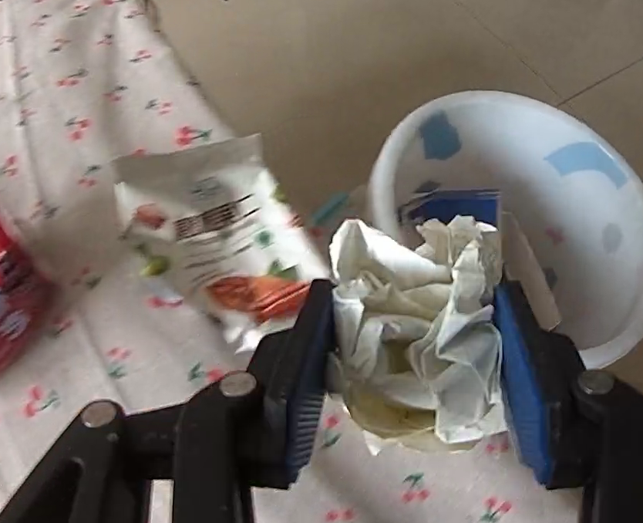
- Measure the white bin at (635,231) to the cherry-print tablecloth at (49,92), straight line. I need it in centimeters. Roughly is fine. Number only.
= 38
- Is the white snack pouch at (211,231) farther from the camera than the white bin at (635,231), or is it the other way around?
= white bin
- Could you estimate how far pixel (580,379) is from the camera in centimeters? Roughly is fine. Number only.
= 7
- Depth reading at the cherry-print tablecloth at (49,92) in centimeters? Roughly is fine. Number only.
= 24
